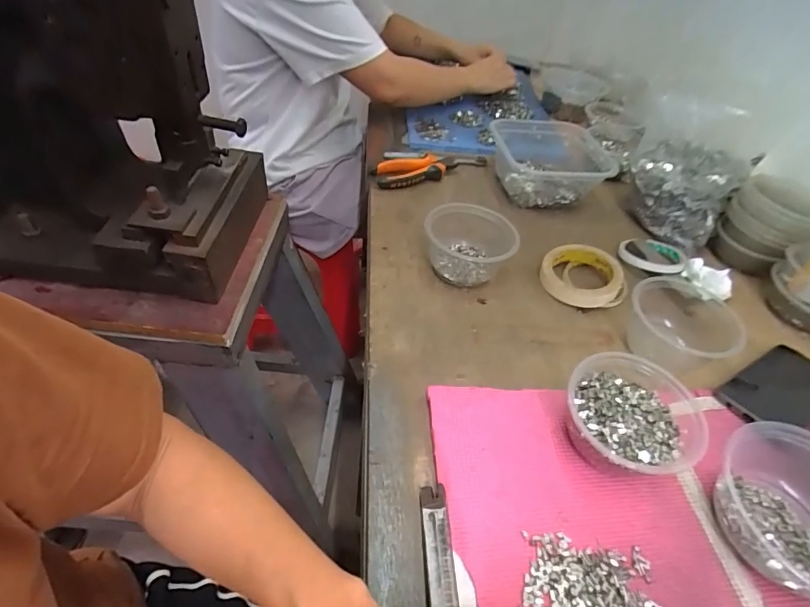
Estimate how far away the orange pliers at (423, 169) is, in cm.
73.1
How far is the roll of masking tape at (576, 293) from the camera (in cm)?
57.5
